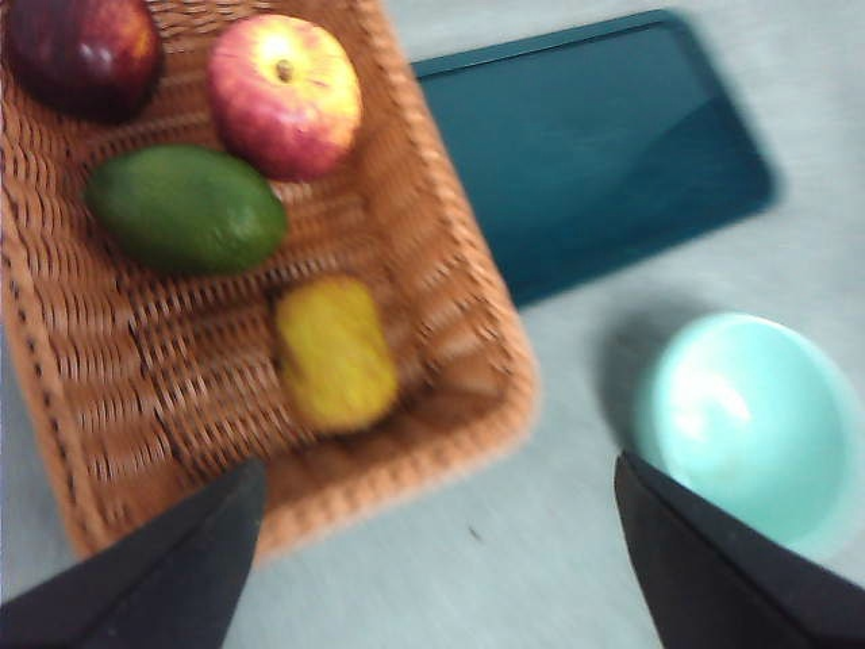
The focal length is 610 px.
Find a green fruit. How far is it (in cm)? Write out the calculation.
Pixel: (187, 208)
Opposite edges: (91, 210), (284, 210)
Size in pixels = 284 - 91 = 193 px
Physical size ≈ 8.3 cm
Depth = focal length · physical size / size in pixels = 610 · 8.3 / 193 = 26.2 cm
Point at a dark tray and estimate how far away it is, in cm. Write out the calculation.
Pixel: (595, 150)
Opposite edges: (558, 31), (648, 256)
Size in pixels = √((648 - 558)² + (256 - 31)²) = 242 px
Physical size ≈ 16.5 cm
Depth = focal length · physical size / size in pixels = 610 · 16.5 / 242 = 41.6 cm
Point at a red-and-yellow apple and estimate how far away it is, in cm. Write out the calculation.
Pixel: (285, 95)
Opposite edges: (212, 103), (360, 91)
Size in pixels = √((360 - 212)² + (103 - 91)²) = 148 px
Physical size ≈ 6.6 cm
Depth = focal length · physical size / size in pixels = 610 · 6.6 / 148 = 27.2 cm
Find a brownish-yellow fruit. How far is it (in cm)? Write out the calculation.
Pixel: (335, 354)
Opposite edges: (281, 373), (384, 339)
Size in pixels = √((384 - 281)² + (373 - 339)²) = 108 px
Physical size ≈ 4.9 cm
Depth = focal length · physical size / size in pixels = 610 · 4.9 / 108 = 27.7 cm
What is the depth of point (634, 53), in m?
0.427
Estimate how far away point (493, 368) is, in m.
0.286
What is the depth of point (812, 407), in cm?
34.9
